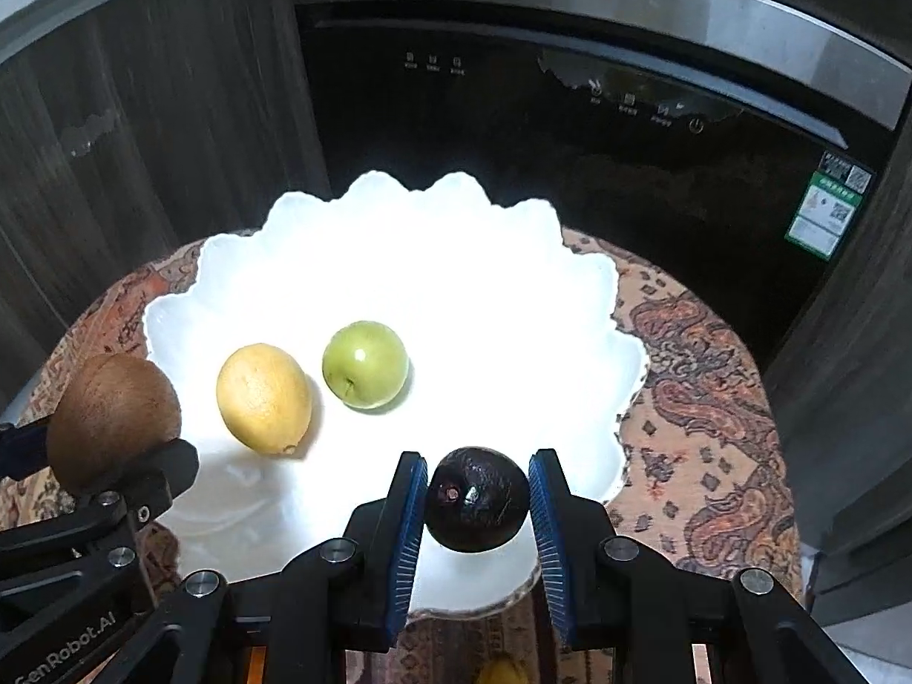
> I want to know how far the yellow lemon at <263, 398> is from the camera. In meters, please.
I'd estimate 0.217 meters.
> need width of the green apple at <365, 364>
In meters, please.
My estimate is 0.049 meters.
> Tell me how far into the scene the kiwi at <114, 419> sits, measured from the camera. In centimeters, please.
I'd say 11.6 centimeters.
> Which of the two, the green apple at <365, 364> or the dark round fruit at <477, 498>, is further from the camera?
That would be the green apple.
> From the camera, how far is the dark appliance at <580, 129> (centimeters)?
Roughly 35.2 centimeters.
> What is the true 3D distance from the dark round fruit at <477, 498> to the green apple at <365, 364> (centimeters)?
Around 13.9 centimeters, point to point.
